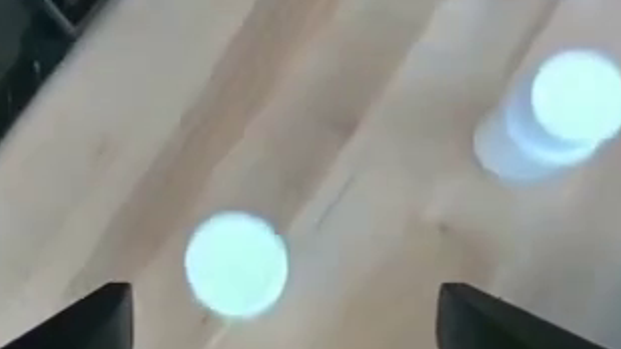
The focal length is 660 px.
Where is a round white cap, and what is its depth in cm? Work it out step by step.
Location: (235, 253)
Endpoints: (236, 213), (236, 317)
Apparent span = 317 - 213 = 104 px
True span ≈ 3.7 cm
Distance from the camera = focal length * true span / apparent span = 660 * 3.7 / 104 = 23.5 cm
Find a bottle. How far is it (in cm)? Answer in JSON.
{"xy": [559, 117], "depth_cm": 23.6}
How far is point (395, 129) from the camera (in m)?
0.309
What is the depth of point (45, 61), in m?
0.325
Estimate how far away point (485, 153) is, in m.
0.293
